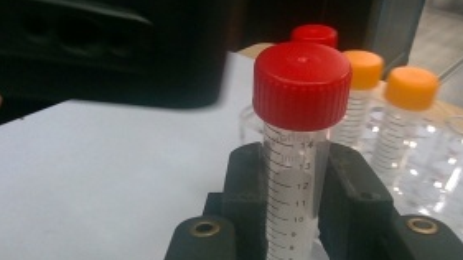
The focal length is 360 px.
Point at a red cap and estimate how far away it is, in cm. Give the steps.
Position in the image: (302, 69)
Endpoints: (255, 84), (349, 89)
Size in the image = √((349 − 255)² + (89 − 84)²) = 94 px
Actual size ≈ 1.8 cm
Depth = focal length × actual size / size in the image = 360 × 1.8 / 94 = 6.9 cm
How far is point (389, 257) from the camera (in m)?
0.074
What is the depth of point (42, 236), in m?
0.231
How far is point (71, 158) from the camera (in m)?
0.293
